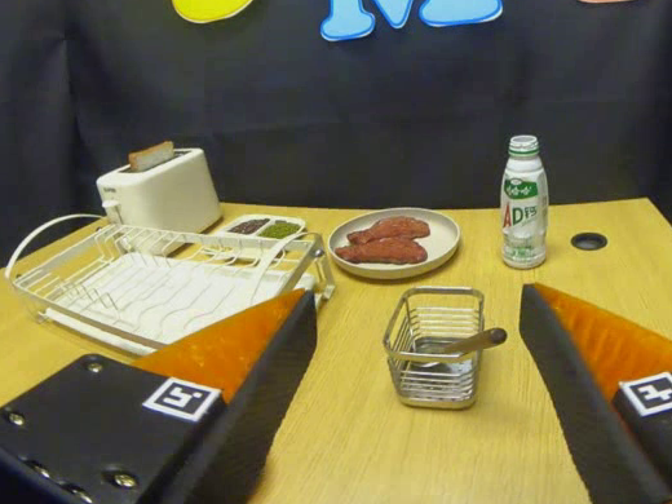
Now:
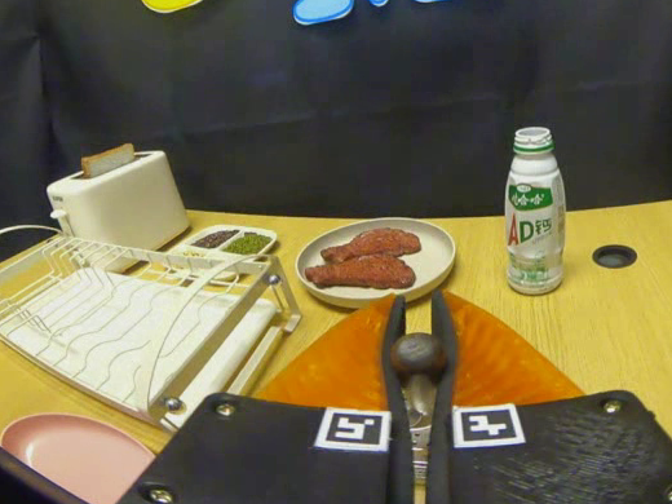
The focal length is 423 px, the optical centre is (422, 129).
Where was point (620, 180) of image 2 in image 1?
[597, 180]
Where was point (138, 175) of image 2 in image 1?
[182, 169]
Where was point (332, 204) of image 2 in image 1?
[349, 197]
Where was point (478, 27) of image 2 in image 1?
[481, 49]
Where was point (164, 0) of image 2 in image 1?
[199, 12]
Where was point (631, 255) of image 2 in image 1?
[603, 240]
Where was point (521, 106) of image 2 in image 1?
[514, 116]
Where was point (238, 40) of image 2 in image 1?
[269, 52]
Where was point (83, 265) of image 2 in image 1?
[130, 250]
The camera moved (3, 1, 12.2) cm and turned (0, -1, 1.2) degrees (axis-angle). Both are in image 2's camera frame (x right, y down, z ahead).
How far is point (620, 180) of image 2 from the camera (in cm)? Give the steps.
Same point in image 1: (597, 180)
Lens distortion: too large to triangulate
Depth by eye ≈ 62.4 cm
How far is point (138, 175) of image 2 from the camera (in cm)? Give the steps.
Same point in image 1: (182, 169)
Lens distortion: too large to triangulate
Depth by eye ≈ 57.0 cm
